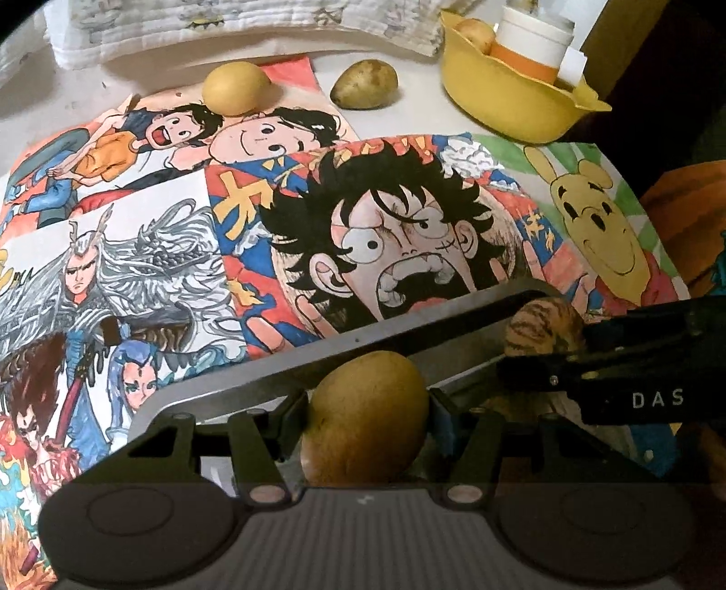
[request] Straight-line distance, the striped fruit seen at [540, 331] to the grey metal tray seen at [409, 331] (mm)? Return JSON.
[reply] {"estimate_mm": 73}
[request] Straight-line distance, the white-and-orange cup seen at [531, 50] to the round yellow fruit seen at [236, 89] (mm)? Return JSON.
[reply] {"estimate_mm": 286}
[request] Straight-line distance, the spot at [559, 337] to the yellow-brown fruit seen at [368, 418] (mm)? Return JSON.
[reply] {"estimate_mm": 109}
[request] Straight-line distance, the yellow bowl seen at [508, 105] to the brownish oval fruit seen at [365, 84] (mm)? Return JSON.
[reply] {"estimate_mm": 143}
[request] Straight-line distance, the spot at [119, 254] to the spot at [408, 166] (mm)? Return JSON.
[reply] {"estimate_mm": 235}
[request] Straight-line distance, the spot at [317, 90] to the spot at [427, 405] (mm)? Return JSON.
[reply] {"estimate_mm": 328}
